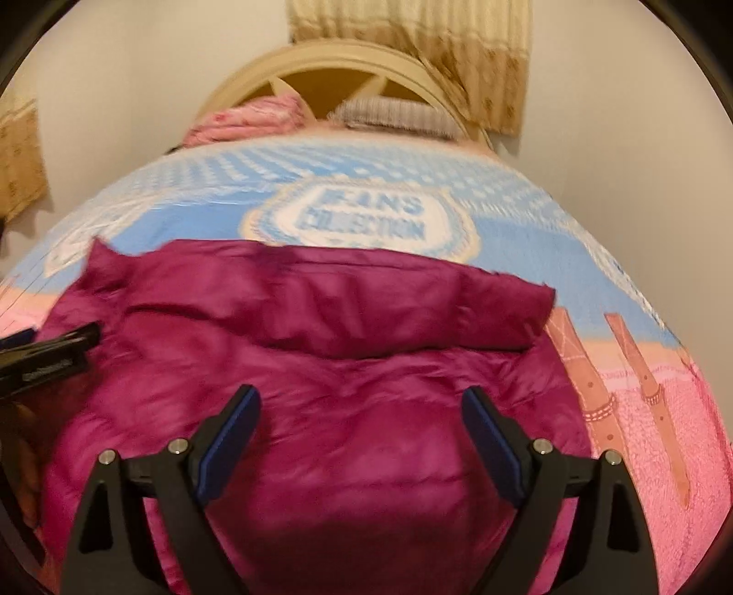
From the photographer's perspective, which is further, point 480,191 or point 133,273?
point 480,191

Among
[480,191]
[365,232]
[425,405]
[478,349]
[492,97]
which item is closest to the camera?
[425,405]

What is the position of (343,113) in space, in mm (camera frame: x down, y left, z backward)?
(-936, 73, -1084)

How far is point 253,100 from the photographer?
120.8 cm

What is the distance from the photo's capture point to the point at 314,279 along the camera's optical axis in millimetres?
172

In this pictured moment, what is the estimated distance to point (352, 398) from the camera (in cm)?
14.0

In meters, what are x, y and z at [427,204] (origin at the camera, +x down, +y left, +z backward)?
(-0.183, -0.116, -0.443)

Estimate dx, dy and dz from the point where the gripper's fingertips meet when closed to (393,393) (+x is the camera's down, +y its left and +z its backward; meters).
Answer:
(0.006, -0.017, -0.012)

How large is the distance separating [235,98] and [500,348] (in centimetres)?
189.6

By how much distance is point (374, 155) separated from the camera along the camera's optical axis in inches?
27.30

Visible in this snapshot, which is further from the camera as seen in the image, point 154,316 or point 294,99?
point 294,99

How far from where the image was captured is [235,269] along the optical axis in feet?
0.559

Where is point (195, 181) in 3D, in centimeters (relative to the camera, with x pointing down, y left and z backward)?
(-31.8, 39.6, -54.4)

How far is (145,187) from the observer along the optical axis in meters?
0.567

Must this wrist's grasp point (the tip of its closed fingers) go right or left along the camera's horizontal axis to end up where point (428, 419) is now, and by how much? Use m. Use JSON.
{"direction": "right", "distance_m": 0.032}

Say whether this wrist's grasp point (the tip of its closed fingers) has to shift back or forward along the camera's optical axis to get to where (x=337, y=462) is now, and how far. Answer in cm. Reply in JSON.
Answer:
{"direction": "back", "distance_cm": 2.5}

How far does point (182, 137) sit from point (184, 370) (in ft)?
6.917

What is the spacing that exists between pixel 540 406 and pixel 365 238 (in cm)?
27.9

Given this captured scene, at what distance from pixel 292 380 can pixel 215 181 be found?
57.7cm

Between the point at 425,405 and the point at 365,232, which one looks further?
the point at 365,232

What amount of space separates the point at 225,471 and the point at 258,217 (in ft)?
1.223

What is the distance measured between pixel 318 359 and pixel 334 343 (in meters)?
0.013

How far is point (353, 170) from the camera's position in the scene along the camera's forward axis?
0.560 metres

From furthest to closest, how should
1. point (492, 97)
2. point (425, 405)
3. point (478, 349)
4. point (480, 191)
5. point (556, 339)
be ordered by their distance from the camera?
1. point (492, 97)
2. point (480, 191)
3. point (556, 339)
4. point (478, 349)
5. point (425, 405)

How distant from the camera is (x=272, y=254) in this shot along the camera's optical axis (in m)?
0.190

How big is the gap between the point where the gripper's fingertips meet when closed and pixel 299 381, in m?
0.036

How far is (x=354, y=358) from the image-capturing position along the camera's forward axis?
16.4 centimetres
